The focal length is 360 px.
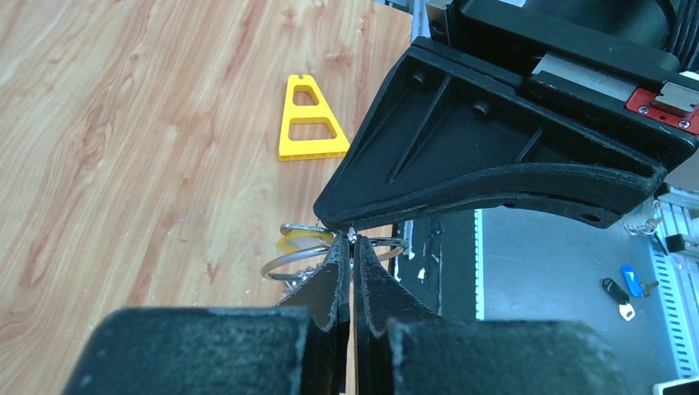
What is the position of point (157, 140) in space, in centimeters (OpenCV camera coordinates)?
(-23.5, -7.2, 41.9)

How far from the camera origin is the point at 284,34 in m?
0.534

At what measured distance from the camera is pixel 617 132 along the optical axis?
10.8 cm

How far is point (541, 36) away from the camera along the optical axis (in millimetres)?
115

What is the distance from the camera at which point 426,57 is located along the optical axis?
0.138 meters

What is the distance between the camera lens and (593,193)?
119 millimetres

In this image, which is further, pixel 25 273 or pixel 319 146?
pixel 319 146

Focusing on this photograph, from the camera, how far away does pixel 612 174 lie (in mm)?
108

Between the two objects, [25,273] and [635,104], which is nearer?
[635,104]

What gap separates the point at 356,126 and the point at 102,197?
1.054 ft

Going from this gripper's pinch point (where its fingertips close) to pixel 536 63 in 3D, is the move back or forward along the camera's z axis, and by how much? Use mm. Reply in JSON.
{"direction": "back", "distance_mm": 25}

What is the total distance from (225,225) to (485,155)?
1.118 ft

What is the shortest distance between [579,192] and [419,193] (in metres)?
0.055

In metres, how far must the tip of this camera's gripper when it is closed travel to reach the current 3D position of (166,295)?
0.301

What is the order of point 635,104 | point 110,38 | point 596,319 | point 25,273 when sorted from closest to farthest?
point 635,104 → point 25,273 → point 110,38 → point 596,319

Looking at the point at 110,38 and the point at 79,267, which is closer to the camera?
the point at 79,267

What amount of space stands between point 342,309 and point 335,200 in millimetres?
79

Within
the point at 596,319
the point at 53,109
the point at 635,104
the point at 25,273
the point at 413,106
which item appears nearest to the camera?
the point at 635,104

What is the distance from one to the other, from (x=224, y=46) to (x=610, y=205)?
20.07 inches

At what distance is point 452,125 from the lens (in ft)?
0.470

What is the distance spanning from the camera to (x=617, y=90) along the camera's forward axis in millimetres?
106

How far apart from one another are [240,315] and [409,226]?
0.453 m

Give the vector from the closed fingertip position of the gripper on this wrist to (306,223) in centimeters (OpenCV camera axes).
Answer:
(-6.0, 1.0, 28.9)

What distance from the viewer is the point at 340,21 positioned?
57.8cm

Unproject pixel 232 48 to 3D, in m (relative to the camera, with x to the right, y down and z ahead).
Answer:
(-0.173, -0.215, 0.497)

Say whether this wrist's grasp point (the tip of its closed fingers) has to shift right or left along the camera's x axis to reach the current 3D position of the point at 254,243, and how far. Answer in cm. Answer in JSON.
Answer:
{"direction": "left", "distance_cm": 11.6}

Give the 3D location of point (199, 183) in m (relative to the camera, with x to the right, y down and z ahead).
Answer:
(-0.184, -0.021, 0.416)
